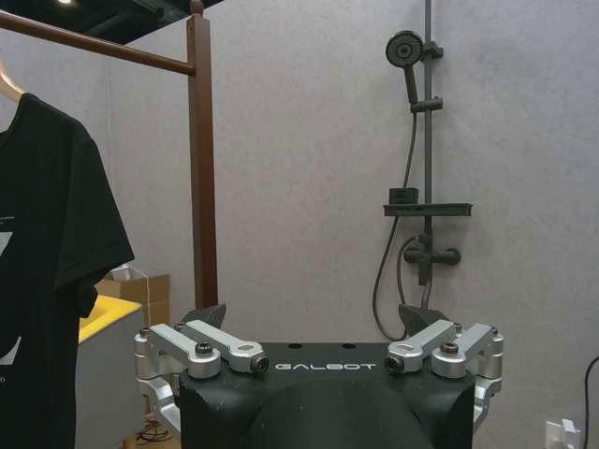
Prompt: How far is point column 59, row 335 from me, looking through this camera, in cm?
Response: Point column 59, row 335 sits about 47.5 cm away.

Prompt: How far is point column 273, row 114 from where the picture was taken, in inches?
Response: Its depth is about 66.0 in.

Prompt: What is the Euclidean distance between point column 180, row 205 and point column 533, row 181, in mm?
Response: approx 1665 mm

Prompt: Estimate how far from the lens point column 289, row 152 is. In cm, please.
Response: Close to 163.3 cm.

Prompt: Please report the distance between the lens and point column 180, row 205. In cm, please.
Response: I'd estimate 205.2 cm.

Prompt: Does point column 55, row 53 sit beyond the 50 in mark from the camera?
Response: yep

